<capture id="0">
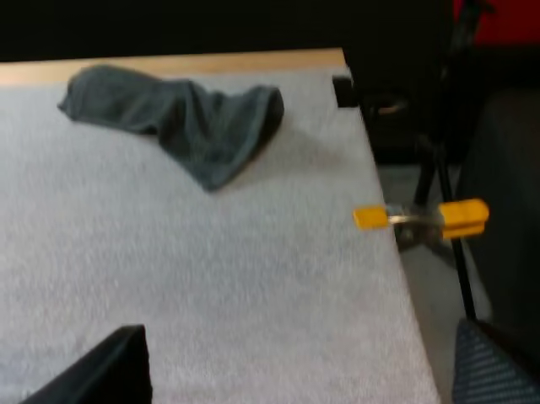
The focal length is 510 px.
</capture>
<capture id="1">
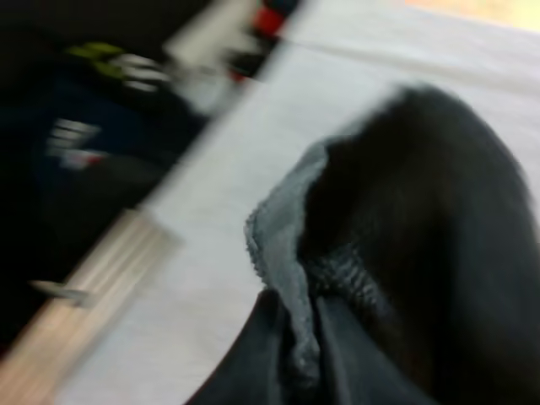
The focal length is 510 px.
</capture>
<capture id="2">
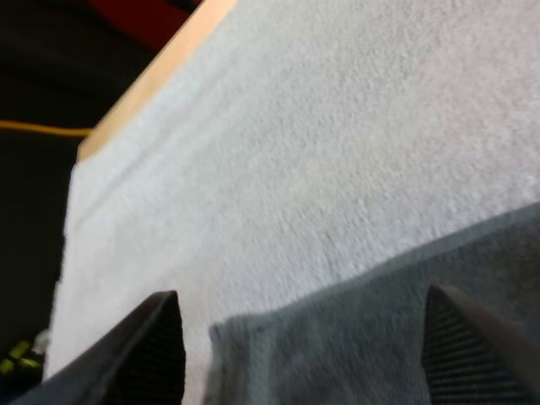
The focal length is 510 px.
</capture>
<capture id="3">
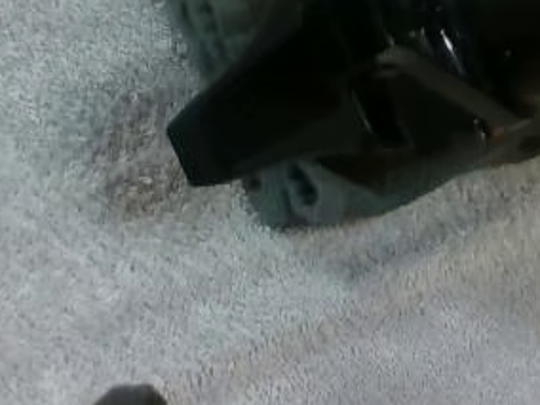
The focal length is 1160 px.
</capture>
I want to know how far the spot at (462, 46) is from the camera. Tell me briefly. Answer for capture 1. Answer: The spot at (462, 46) is at a depth of 23 inches.
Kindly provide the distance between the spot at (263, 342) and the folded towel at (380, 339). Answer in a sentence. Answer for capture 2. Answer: Taking depth into account, the spot at (263, 342) and the folded towel at (380, 339) are 4 inches apart.
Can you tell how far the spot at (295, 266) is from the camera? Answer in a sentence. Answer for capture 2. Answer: The range from the camera to the spot at (295, 266) is 13 inches.
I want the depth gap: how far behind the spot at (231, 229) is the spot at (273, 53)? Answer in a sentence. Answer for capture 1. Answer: From the camera, the spot at (273, 53) is more distant than the spot at (231, 229) by 6 inches.
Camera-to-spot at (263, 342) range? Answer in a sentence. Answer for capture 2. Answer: The range from the camera to the spot at (263, 342) is 14 inches.
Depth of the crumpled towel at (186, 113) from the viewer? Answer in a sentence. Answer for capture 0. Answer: The z-distance from the camera to the crumpled towel at (186, 113) is 23 inches.
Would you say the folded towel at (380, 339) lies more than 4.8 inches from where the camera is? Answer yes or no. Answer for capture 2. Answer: Yes.
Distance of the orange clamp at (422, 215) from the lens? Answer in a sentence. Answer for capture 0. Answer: The range from the camera to the orange clamp at (422, 215) is 21 inches.
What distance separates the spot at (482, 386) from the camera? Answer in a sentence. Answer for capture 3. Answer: The z-distance from the camera to the spot at (482, 386) is 17 inches.
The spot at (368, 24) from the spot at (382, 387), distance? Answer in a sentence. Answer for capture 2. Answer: The spot at (382, 387) lies at a distance from the spot at (368, 24) of about 9 inches.
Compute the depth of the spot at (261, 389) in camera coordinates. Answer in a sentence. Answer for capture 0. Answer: Seen from the camera, the spot at (261, 389) lies at a depth of 16 inches.
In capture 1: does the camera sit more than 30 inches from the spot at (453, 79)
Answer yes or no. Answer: No.
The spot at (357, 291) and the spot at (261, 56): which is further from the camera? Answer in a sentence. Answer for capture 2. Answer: For the spot at (357, 291) versus the spot at (261, 56), the deeper object is the spot at (261, 56).
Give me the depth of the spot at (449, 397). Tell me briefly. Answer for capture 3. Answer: The spot at (449, 397) is at a depth of 16 inches.
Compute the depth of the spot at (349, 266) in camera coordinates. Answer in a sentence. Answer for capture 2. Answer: The spot at (349, 266) appears at a camera distance of 12 inches.
